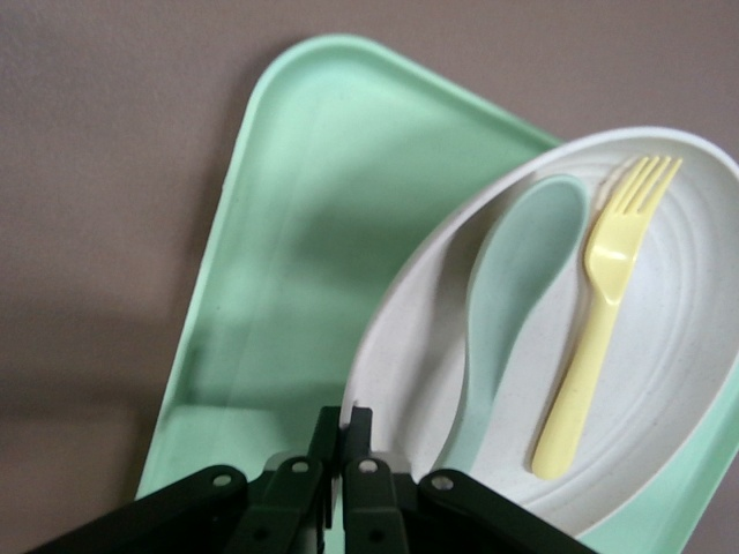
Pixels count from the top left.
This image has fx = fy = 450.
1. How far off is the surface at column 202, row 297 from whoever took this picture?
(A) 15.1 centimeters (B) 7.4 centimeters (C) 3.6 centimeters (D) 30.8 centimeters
A
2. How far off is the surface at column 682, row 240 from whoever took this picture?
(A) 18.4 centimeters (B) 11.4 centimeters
A
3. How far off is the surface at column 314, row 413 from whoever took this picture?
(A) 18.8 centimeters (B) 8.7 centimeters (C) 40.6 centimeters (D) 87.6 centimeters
A
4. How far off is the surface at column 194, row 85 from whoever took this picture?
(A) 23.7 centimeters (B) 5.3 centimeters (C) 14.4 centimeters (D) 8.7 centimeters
C
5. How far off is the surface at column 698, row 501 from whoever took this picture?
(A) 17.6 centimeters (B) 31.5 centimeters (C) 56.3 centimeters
B
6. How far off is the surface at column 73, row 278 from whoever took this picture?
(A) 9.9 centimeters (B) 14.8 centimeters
B
